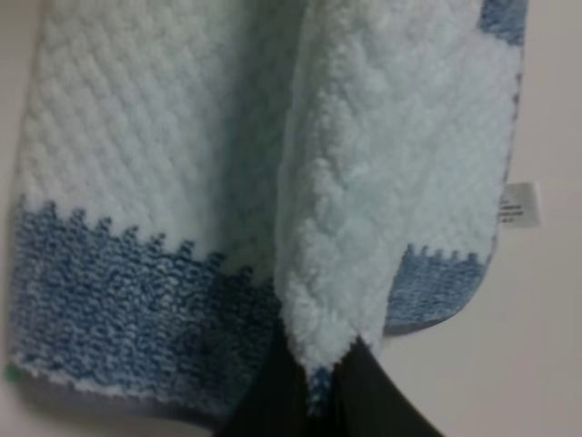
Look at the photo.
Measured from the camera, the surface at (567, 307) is 30.0 cm away.
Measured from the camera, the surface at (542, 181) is 27.5 cm away.
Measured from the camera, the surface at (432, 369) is 26.5 cm away.
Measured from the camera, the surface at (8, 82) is 16.8 cm away.
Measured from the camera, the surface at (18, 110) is 16.7 cm away.
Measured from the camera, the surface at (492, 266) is 27.1 cm away.
